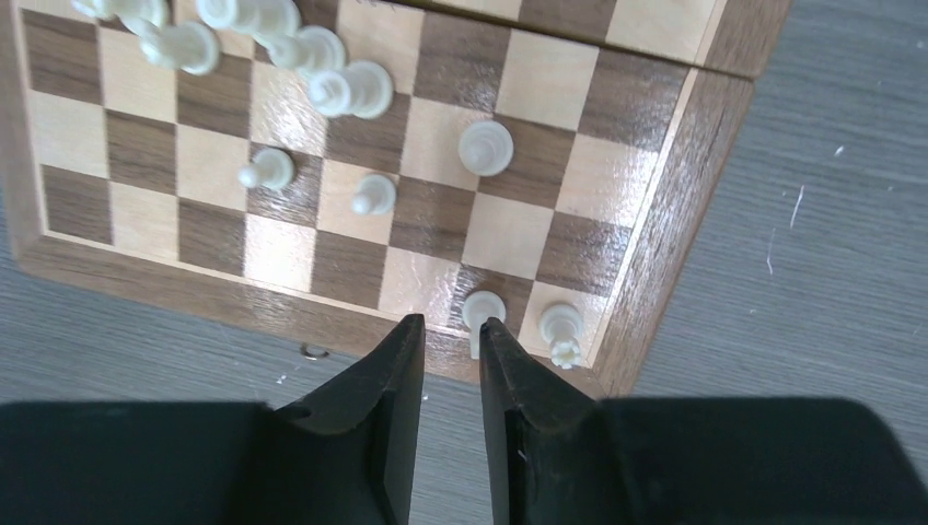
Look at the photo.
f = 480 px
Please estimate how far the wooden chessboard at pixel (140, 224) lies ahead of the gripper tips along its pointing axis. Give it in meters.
Moving straight along its axis, the tool tip reaches the level of the wooden chessboard at pixel (140, 224) after 0.064 m.
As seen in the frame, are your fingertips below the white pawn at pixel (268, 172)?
Yes.
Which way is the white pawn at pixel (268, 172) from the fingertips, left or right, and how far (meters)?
For the fingers to line up with the white pawn at pixel (268, 172), the hand should shift 0.068 m to the left.
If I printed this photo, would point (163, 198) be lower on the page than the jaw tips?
No.
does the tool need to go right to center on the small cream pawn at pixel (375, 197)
No.
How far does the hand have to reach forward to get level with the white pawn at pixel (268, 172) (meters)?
Looking down the gripper's axis, the fingertips are behind the white pawn at pixel (268, 172) by 0.059 m.
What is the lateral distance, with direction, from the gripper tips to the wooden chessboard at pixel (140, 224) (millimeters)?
The side offset from the fingertips to the wooden chessboard at pixel (140, 224) works out to 135 mm to the left.
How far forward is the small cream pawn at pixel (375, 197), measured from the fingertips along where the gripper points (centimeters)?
The forward distance from the fingertips along the approach axis to the small cream pawn at pixel (375, 197) is 5.0 cm.
